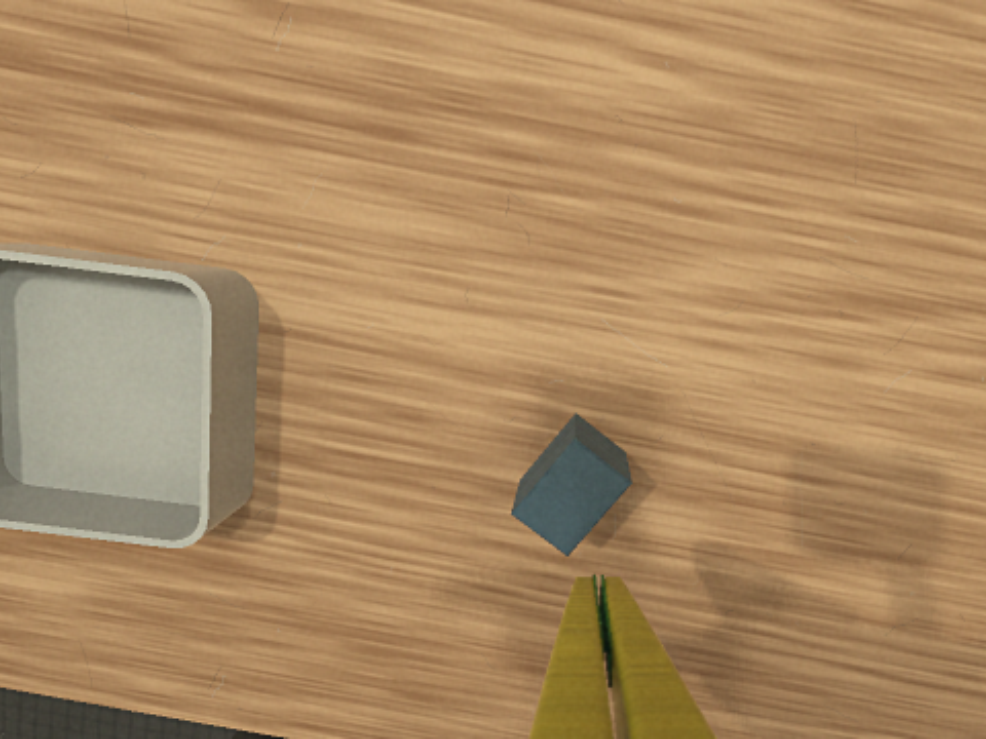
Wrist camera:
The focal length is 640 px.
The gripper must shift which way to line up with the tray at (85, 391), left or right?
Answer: Left
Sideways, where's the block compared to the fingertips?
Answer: Left 0.4cm
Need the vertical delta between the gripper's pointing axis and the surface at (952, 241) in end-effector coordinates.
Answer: Up 7.4cm
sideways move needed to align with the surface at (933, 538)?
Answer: Right 14.4cm
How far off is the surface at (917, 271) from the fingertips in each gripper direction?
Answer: Right 12.7cm, then up 6.2cm, then forward 11.5cm
